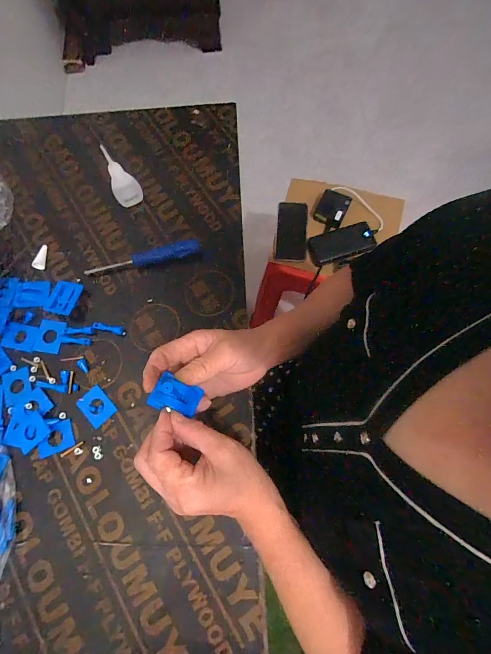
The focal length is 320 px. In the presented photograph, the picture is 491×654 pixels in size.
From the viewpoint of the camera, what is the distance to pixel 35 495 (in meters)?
0.36

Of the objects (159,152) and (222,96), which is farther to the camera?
(222,96)

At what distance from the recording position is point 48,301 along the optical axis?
41.0cm

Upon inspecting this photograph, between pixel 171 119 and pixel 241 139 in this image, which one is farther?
pixel 241 139

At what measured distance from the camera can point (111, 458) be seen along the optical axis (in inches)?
14.38

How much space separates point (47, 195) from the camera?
0.47 meters

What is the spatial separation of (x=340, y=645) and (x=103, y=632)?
0.752ft

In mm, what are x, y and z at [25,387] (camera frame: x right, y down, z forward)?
(-268, 74, 390)

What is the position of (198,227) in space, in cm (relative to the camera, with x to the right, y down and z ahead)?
(-6.5, -13.7, 44.2)

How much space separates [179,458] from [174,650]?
0.710 feet

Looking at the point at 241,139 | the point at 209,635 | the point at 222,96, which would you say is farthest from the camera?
the point at 222,96

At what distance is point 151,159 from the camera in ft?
1.59

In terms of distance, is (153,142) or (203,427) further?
(153,142)

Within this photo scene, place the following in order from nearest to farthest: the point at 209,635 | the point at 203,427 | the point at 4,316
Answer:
the point at 203,427
the point at 209,635
the point at 4,316

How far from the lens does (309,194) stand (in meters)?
0.85

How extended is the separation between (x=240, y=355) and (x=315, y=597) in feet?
0.74

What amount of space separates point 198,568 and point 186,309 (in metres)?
0.29

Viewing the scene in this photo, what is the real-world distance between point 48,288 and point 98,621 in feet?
1.24

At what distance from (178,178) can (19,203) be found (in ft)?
0.77

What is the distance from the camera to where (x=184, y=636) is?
31.6 cm

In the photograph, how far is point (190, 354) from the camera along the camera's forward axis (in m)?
0.33

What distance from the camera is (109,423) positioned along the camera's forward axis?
37.6 cm

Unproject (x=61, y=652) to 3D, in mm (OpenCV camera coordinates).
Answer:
(-182, 321, 317)
